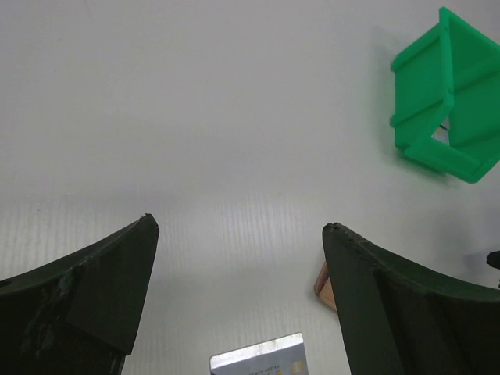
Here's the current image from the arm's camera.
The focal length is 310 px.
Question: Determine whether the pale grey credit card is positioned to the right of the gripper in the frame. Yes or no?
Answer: Yes.

